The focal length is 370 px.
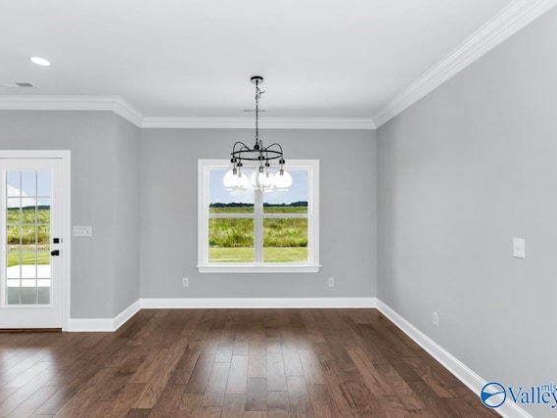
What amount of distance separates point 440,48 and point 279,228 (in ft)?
10.4

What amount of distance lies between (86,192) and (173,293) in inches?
72.4

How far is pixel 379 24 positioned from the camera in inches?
103

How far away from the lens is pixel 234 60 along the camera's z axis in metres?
3.19

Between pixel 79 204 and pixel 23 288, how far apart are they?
1.17 meters

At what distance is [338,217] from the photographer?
5.35m

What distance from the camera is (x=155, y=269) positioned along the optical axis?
17.0 ft

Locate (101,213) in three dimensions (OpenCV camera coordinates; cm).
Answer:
(-209, 6, 429)

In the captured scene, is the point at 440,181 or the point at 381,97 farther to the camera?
the point at 381,97

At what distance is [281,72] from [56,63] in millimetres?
2013

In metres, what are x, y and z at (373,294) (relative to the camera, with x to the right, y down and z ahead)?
(1.36, 1.23, 5.38)

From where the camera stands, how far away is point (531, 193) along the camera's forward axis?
2.32 meters

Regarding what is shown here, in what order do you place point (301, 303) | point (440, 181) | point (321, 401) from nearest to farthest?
1. point (321, 401)
2. point (440, 181)
3. point (301, 303)

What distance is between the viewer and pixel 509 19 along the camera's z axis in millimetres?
2446

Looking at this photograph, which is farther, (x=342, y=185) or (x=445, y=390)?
(x=342, y=185)

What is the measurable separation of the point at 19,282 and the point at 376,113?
4888 mm

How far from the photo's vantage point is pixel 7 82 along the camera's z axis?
145 inches

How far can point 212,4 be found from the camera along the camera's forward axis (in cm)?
232

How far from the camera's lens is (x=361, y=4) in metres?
2.35

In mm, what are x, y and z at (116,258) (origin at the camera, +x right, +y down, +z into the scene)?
(-1945, 601, 4395)

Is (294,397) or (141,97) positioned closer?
(294,397)

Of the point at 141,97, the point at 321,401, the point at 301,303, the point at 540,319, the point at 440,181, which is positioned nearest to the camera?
the point at 540,319

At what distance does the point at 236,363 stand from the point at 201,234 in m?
2.27
